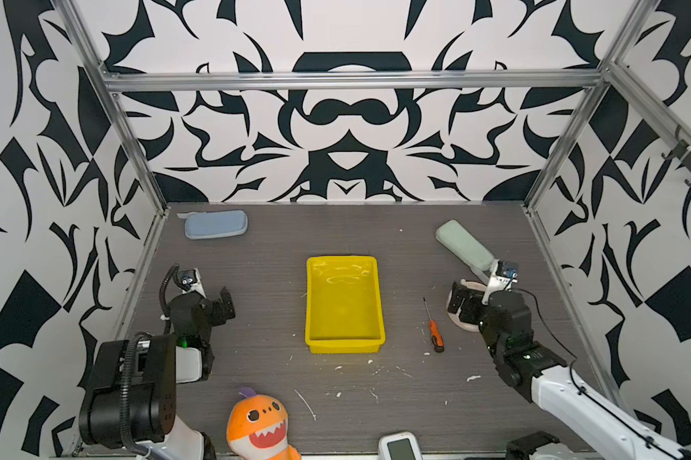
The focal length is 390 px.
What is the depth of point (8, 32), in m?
0.696
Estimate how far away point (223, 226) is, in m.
1.150
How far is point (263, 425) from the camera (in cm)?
74.2
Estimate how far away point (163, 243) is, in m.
1.193
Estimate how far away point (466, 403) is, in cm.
85.2
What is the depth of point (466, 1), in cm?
83.7
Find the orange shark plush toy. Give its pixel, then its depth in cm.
(257, 428), 73.5 cm
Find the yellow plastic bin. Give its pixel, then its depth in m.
(344, 312), 1.004 m
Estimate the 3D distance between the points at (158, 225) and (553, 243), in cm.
123.2
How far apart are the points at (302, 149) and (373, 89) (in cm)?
26.6
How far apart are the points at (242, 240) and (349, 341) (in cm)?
46.8
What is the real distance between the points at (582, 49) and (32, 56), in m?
1.181
